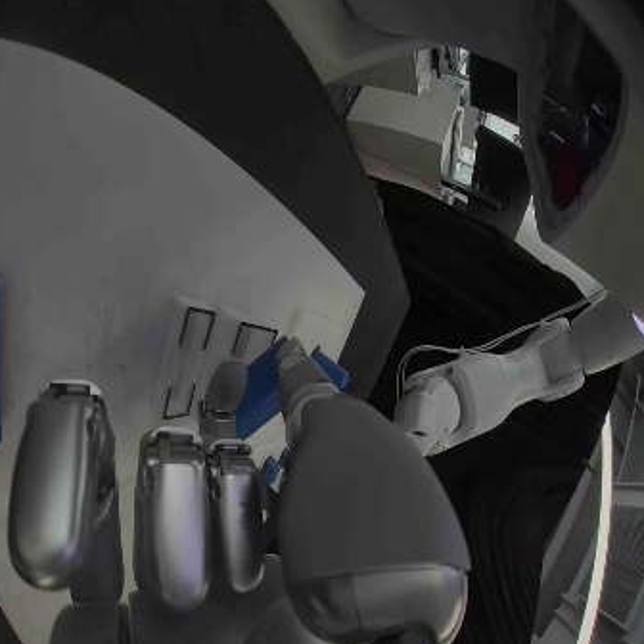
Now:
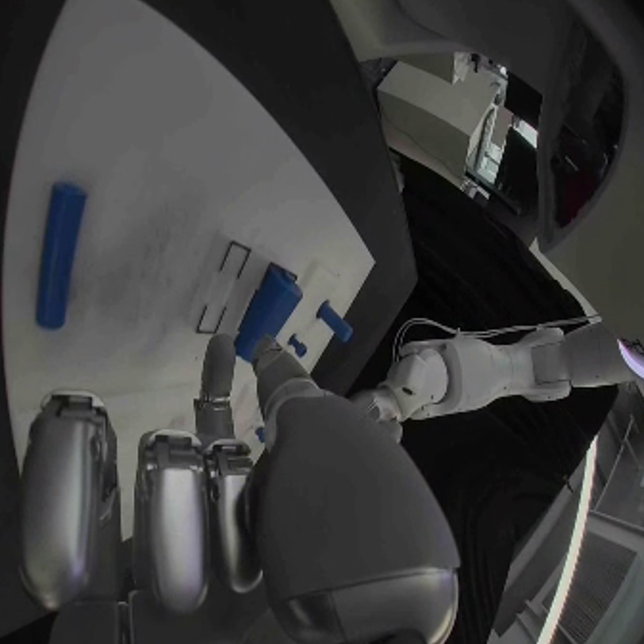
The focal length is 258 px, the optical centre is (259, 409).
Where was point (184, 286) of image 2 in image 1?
[143, 370]
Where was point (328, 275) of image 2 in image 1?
[316, 318]
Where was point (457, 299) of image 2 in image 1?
[451, 310]
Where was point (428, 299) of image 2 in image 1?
[421, 316]
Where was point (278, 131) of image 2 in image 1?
[231, 167]
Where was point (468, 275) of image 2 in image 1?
[458, 282]
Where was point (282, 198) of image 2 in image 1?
[248, 245]
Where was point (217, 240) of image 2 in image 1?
[174, 310]
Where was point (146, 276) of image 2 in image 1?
[94, 368]
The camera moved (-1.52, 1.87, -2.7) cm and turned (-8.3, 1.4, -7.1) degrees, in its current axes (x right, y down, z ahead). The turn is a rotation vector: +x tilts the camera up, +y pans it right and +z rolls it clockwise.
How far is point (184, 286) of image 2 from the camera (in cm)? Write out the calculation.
Match in image 1: (143, 370)
Lens distortion: too large to triangulate
Estimated depth ~ 15.2 cm
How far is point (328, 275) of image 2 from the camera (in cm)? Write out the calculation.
Match in image 1: (316, 318)
Lens distortion: too large to triangulate
Estimated depth ~ 26.1 cm
